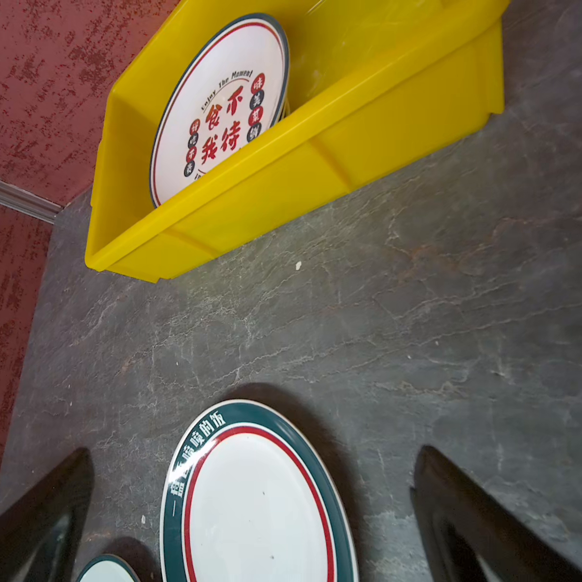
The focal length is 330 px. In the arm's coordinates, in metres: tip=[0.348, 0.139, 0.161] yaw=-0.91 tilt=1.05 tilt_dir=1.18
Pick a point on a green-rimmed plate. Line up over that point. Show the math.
Green-rimmed plate: pixel (252, 512)
Spot straight below the gripper: (409, 451)
Error right in the image ≈ -0.121 m
Error up in the image ≈ -0.044 m
Image right, in the arm's axes = (cos(yaw), sin(yaw)) = (cos(-0.91), sin(-0.91)) = (0.614, -0.790)
Image up, in the arm's axes = (-sin(yaw), cos(yaw)) = (0.790, 0.614)
Move = error right × image right + error up × image up = -0.121 × (0.614, -0.790) + (-0.044) × (0.790, 0.614) = (-0.109, 0.069) m
New position = tip + move = (0.348, 0.139) + (-0.109, 0.069) = (0.239, 0.208) m
Length of the move = √((-0.109)² + 0.069²) = 0.129 m
Lined up before moving (within 0.02 m)? 0.129 ≥ 0.02, so no
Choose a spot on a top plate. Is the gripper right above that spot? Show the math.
Top plate: pixel (226, 100)
Spot straight below the gripper: (409, 451)
Error right in the image ≈ -0.109 m
Error up in the image ≈ 0.304 m
Image right, in the arm's axes = (cos(yaw), sin(yaw)) = (cos(-0.91), sin(-0.91)) = (0.614, -0.790)
Image up, in the arm's axes = (-sin(yaw), cos(yaw)) = (0.790, 0.614)
Move = error right × image right + error up × image up = -0.109 × (0.614, -0.790) + 0.304 × (0.790, 0.614) = (0.173, 0.273) m
New position = tip + move = (0.348, 0.139) + (0.173, 0.273) = (0.521, 0.412) m
Length of the move = √(0.173² + 0.273²) = 0.323 m
Lined up (within 0.02 m)? 0.323 ≥ 0.02, so no
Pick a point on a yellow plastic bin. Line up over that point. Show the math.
Yellow plastic bin: pixel (395, 65)
Spot straight below the gripper: (409, 451)
Error right in the image ≈ 0.052 m, after correcting for the viewing angle (in raw pixels, the point is left of the landing spot)
Error up in the image ≈ 0.163 m
Image right, in the arm's axes = (cos(yaw), sin(yaw)) = (cos(-0.91), sin(-0.91)) = (0.614, -0.790)
Image up, in the arm's axes = (-sin(yaw), cos(yaw)) = (0.790, 0.614)
Move = error right × image right + error up × image up = 0.052 × (0.614, -0.790) + 0.163 × (0.790, 0.614) = (0.161, 0.059) m
New position = tip + move = (0.348, 0.139) + (0.161, 0.059) = (0.509, 0.198) m
Length of the move = √(0.161² + 0.059²) = 0.171 m
Lined up before moving (within 0.02 m)? 0.171 ≥ 0.02, so no
